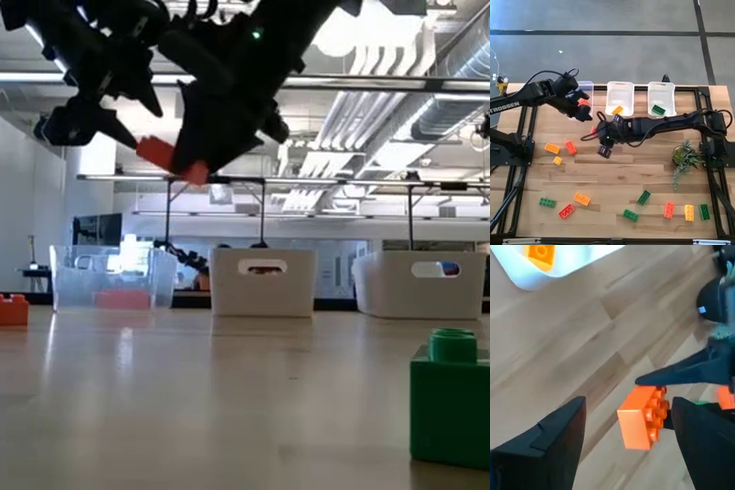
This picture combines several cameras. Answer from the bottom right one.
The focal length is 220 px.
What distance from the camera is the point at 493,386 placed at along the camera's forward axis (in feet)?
0.804

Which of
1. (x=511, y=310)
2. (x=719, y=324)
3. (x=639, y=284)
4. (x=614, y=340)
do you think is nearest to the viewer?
(x=511, y=310)

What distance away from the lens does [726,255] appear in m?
0.519

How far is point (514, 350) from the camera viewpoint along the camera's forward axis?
0.259 m

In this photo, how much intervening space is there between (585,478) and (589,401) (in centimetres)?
11.0

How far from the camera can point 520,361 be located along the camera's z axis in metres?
0.263

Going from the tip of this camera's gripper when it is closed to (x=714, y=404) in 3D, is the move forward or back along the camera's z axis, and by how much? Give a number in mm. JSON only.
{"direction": "forward", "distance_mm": 107}

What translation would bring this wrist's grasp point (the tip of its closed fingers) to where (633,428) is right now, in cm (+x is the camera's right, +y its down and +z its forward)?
(0.7, 2.9, 7.0)

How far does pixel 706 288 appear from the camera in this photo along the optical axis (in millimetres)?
462

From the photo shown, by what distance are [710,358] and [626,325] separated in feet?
0.647

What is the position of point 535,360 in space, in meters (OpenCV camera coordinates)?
(-0.096, -0.009, 0.274)

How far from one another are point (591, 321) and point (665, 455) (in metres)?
0.288

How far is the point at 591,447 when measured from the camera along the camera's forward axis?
0.320m

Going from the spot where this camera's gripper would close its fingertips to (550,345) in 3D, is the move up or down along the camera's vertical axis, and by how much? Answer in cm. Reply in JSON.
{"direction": "up", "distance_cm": 4.9}

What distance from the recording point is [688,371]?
0.192 m

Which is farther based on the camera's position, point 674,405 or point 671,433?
point 671,433

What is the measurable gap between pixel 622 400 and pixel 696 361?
18.4 cm

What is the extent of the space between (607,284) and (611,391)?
16.7cm

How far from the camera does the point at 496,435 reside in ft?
0.807

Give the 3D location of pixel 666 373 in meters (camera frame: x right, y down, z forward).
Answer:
(0.049, 0.006, 0.201)

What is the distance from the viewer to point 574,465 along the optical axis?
3.28 inches

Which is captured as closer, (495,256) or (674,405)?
(674,405)

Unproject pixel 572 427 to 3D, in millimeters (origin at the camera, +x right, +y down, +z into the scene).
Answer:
(-14, 21, 79)

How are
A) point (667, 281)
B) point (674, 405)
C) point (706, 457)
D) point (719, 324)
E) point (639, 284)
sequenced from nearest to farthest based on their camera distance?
point (706, 457) → point (674, 405) → point (639, 284) → point (667, 281) → point (719, 324)

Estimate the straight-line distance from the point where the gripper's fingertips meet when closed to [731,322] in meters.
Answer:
0.137

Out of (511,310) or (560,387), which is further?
(560,387)

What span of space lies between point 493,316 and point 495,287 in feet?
0.108
